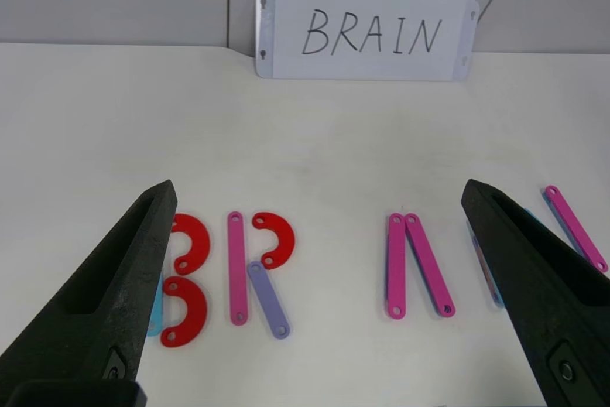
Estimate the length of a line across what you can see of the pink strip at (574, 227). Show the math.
Real size ≈ 12.9 cm
Endpoints: (548, 186), (603, 271)
Apparent size = √((603 - 548)² + (271 - 186)²) = 101 px
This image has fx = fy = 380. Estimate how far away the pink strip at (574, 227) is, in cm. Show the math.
Distance from the camera = focal length × real size / apparent size = 380 × 12.9 / 101 = 48.5 cm
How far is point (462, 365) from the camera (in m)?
0.402
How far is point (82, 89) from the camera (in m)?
0.495
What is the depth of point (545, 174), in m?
0.552
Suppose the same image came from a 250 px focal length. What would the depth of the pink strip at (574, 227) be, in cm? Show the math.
Distance from the camera = focal length × real size / apparent size = 250 × 12.9 / 101 = 31.9 cm
